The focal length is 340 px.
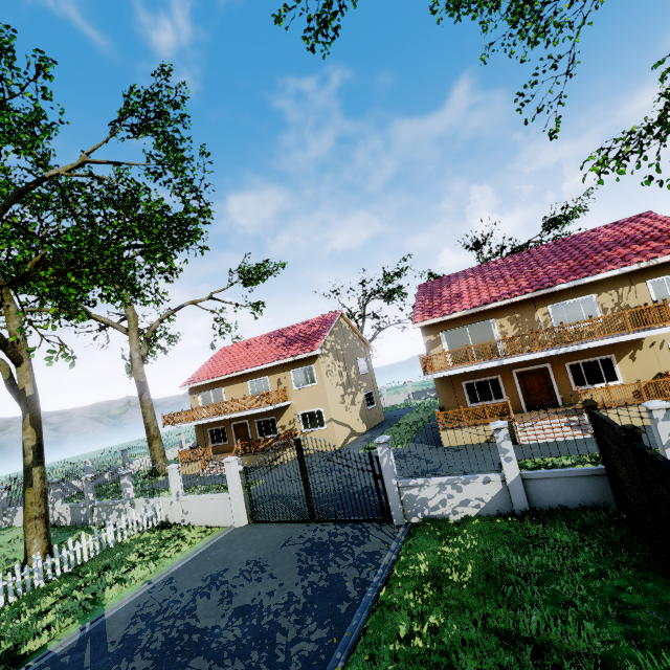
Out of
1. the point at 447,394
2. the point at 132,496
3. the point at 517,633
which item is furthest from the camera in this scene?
the point at 447,394

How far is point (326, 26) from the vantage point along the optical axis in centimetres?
1864

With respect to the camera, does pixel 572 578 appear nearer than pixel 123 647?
Yes

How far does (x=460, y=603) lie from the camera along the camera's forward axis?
6.14 meters

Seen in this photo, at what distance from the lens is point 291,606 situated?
24.0ft

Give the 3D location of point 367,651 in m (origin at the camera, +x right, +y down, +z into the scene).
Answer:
(0.55, 5.29, 5.59)

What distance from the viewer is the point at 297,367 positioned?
77.8 ft

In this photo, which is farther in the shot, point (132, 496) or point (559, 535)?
point (132, 496)

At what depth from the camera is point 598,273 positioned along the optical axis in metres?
15.8

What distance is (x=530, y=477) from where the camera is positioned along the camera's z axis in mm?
8648

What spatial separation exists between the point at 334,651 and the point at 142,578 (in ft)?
25.0

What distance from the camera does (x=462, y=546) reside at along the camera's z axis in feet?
25.9

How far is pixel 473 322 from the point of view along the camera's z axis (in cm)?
1869

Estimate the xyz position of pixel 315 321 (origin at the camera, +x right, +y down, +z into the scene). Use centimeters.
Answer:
(-159, -108, 2755)

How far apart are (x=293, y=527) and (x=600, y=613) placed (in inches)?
340

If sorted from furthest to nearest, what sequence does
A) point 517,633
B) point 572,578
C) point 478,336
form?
point 478,336 > point 572,578 > point 517,633

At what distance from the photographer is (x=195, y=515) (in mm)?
13781

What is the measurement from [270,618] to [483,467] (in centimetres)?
946

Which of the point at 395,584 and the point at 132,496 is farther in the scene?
the point at 132,496

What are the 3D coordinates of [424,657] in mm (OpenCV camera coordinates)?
(1411, 5091, 5281)

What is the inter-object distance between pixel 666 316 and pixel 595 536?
10.6 metres

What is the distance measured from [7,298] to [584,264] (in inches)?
1044

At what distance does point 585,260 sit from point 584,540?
15.1 metres
